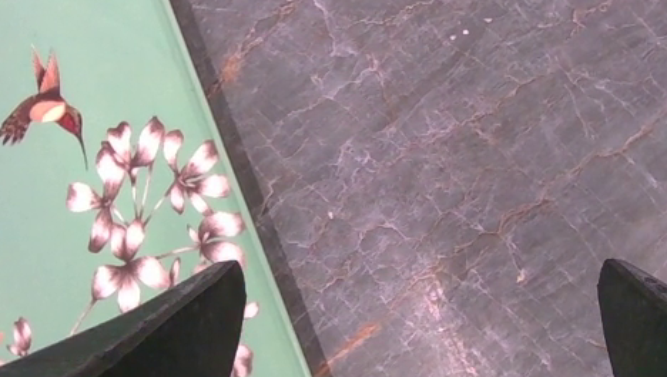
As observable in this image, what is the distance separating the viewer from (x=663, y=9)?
29.0 centimetres

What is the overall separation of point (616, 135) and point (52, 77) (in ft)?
1.074

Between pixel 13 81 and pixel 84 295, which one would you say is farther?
pixel 13 81

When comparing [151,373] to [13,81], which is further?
[13,81]

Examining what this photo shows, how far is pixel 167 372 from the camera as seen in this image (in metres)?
0.108

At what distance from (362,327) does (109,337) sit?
0.781 feet

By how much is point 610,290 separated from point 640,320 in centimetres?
2.0

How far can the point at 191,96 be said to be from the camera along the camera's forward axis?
0.367 metres

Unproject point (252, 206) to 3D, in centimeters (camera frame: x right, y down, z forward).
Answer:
(-4.3, 1.1, 35.4)

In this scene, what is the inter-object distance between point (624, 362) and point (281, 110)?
0.855ft

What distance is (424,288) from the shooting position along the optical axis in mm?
319

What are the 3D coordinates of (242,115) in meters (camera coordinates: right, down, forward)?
(-0.049, -0.041, 0.360)

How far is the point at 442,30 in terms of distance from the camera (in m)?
0.326

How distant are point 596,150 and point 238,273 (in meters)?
0.216

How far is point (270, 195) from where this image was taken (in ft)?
1.152

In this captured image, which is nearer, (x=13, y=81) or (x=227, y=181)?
(x=227, y=181)

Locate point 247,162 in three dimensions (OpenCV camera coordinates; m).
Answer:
(-0.047, -0.014, 0.357)

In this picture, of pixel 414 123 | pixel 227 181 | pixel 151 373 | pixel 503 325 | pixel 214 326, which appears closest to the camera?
pixel 151 373

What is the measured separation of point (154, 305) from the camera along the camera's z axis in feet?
0.384

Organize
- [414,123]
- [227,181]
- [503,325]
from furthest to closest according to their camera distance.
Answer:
1. [227,181]
2. [414,123]
3. [503,325]

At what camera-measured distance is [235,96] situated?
1.190 feet

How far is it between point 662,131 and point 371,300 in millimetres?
172

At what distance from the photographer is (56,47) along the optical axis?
15.71 inches
